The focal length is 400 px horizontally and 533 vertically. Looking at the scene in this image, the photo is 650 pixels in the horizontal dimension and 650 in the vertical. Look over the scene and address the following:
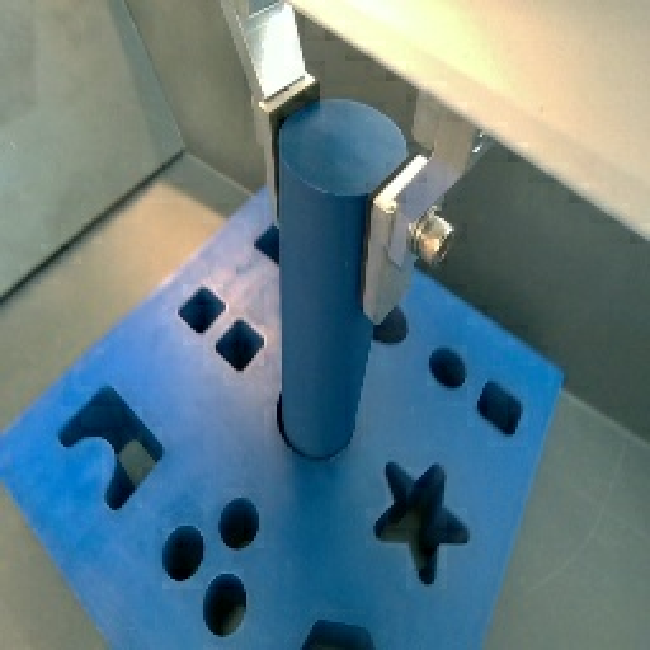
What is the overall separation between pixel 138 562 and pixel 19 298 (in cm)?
22.1

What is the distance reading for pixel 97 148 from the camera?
0.35m

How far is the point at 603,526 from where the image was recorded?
0.25 metres

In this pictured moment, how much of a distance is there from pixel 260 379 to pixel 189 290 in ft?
0.23

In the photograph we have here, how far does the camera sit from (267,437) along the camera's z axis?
8.27 inches

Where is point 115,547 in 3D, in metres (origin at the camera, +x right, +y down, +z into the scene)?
(-0.092, 0.076, 0.179)

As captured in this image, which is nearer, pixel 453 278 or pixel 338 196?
pixel 338 196

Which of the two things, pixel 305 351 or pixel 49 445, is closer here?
pixel 305 351

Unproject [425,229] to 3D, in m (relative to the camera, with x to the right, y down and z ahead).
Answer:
(0.028, -0.019, 0.104)

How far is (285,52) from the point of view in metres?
0.12

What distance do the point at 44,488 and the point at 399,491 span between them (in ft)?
0.58

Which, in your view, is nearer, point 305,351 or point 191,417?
point 305,351

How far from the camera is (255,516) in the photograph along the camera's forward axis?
19.5 cm

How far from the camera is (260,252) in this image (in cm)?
27.6

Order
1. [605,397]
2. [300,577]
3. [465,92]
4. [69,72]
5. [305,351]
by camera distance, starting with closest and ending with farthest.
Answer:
[465,92]
[305,351]
[300,577]
[605,397]
[69,72]

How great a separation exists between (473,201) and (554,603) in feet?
0.66

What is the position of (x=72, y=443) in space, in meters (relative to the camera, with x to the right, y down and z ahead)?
(-0.133, 0.048, 0.212)

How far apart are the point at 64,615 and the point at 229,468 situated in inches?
4.29

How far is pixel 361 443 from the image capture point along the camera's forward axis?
0.696 ft

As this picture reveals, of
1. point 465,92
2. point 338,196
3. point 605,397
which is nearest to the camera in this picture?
point 465,92

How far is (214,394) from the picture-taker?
0.724ft

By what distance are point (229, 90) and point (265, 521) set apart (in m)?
0.29

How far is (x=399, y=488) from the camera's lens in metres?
0.21
